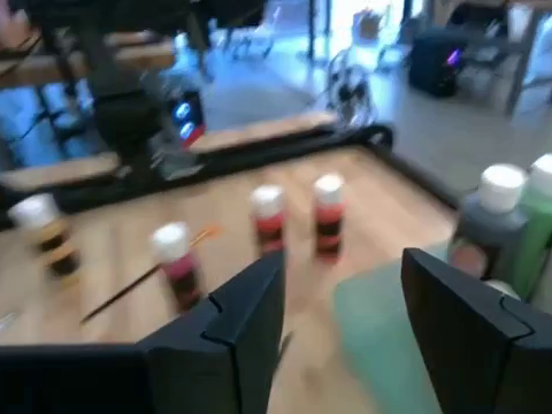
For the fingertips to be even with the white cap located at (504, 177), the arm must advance 6 in.
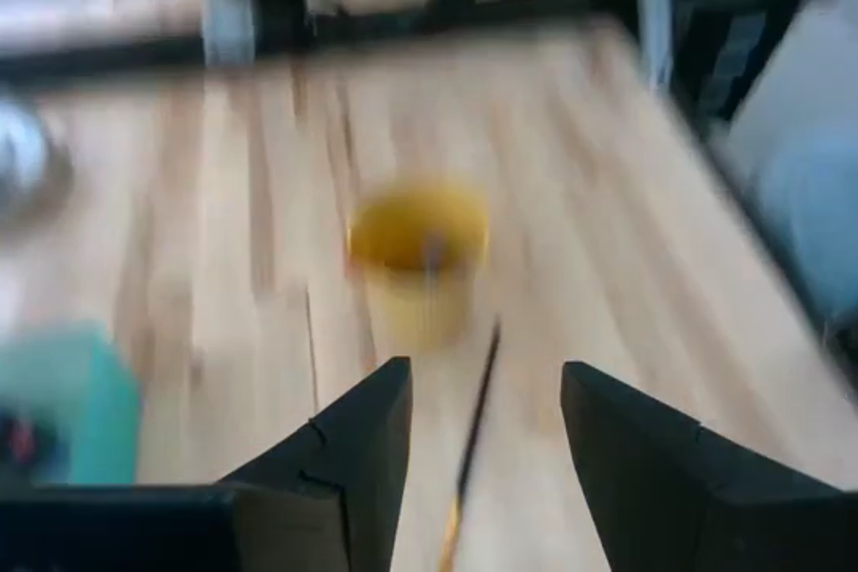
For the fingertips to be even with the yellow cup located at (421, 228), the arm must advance 9 in.
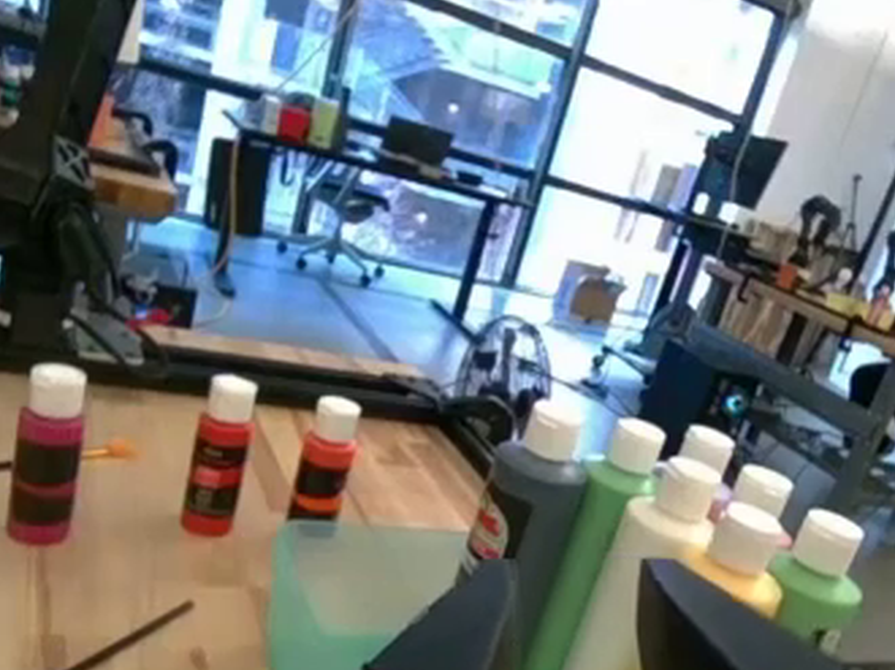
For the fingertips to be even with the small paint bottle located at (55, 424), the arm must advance 14 in.
